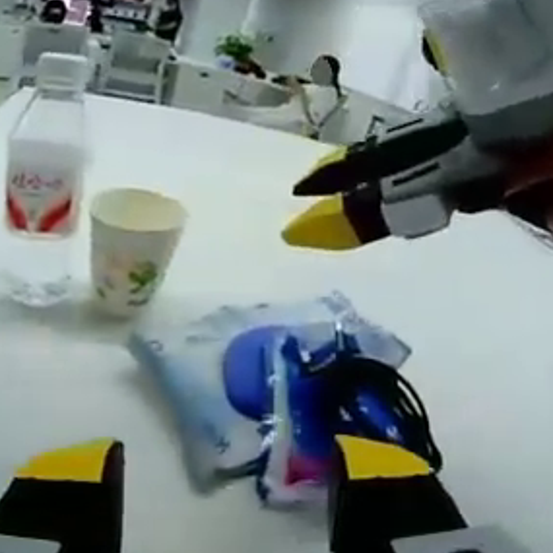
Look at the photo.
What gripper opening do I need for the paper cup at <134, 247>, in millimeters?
56 mm.

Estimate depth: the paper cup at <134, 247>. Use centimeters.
26.5 cm.

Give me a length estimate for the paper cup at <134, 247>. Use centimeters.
9.5 cm.

